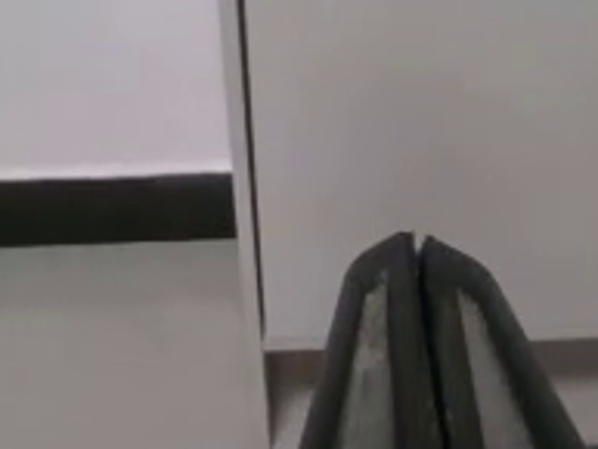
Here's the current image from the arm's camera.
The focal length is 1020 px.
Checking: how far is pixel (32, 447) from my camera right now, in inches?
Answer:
26.6 inches
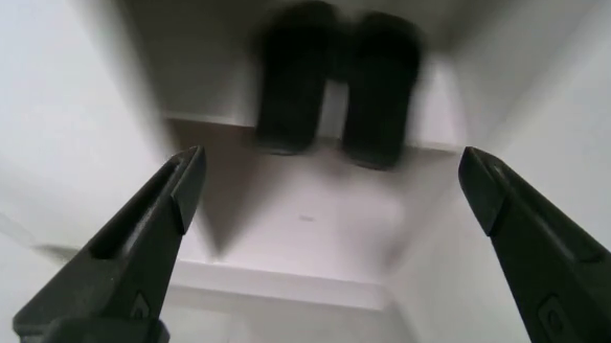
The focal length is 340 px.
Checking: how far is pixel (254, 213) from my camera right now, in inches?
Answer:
17.9 inches
